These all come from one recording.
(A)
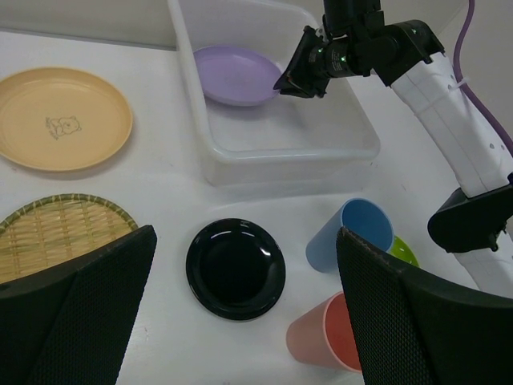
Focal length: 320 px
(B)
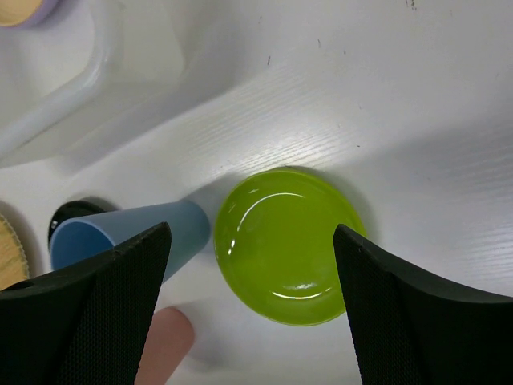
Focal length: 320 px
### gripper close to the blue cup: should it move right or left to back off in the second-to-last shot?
Left.

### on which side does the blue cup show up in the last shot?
Left.

